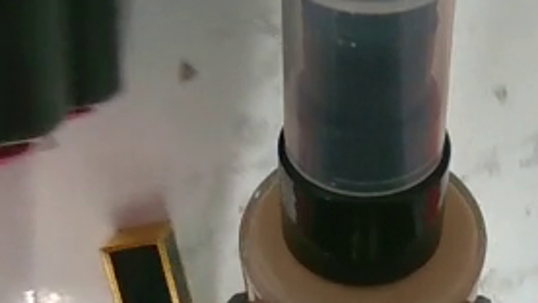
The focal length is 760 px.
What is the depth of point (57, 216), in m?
0.29
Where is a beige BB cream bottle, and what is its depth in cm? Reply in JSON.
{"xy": [358, 274], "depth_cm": 10.7}
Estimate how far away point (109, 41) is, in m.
0.25
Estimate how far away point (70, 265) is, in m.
0.30
